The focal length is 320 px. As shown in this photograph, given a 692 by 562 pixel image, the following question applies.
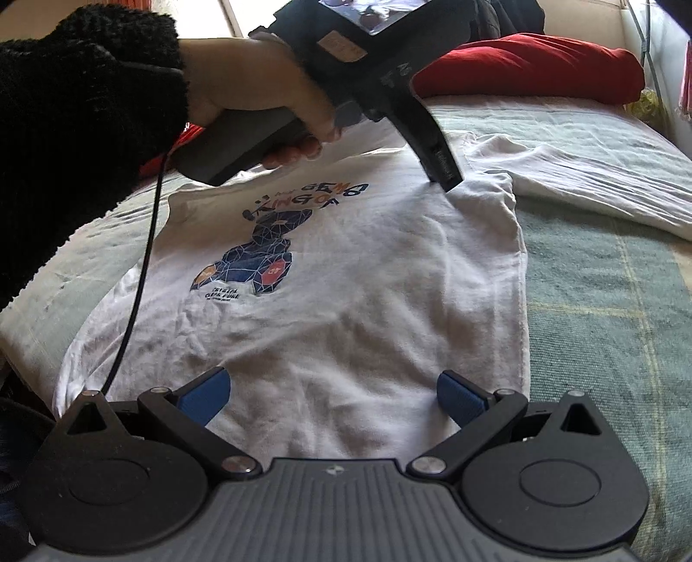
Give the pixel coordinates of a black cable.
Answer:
(144, 269)

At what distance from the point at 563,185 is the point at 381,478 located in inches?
11.84

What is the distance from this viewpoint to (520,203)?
23.8 centimetres

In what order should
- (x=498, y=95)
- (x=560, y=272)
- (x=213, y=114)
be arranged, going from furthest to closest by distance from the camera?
1. (x=498, y=95)
2. (x=560, y=272)
3. (x=213, y=114)

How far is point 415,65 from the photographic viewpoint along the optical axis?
146 millimetres

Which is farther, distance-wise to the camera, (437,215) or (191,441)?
(437,215)

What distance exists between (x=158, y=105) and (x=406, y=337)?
0.598 ft

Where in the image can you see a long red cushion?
(527, 65)

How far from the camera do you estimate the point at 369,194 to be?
0.305m

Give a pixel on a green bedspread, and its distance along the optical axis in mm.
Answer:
(605, 311), 148 mm

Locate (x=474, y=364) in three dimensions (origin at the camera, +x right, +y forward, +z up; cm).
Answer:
(7.3, 15.5, -3.7)

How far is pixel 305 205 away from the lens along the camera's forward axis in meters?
0.328

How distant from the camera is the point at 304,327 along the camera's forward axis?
0.205 meters

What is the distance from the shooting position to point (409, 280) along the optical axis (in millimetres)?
207

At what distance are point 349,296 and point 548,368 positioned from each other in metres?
0.132

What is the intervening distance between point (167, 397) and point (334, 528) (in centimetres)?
7.1

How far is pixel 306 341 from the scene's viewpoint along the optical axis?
197 mm

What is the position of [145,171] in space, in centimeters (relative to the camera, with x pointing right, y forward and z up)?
(-73.9, 103.5, 48.3)

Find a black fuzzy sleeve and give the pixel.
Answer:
(65, 130)

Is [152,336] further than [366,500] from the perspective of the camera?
Yes

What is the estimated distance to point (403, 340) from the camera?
17.9cm

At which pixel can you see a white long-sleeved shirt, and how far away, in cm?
(346,311), 20.4 cm
